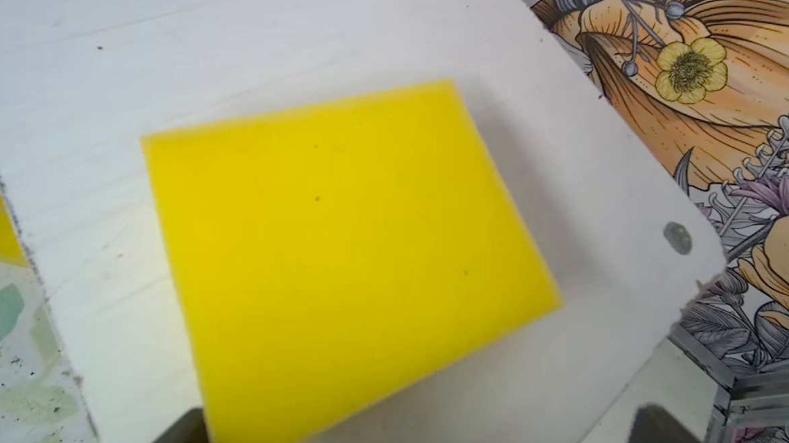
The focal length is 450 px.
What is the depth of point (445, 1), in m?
0.196
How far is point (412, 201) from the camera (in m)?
0.117
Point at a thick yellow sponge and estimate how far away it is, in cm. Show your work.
Pixel: (357, 263)
Edge pixels: (182, 307), (525, 228)
Apparent span = √((525 − 182)² + (307 − 228)²) = 352 px
Physical span ≈ 8.3 cm
Depth = focal length × physical span / apparent span = 450 × 8.3 / 352 = 10.6 cm
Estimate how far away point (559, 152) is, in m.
0.176
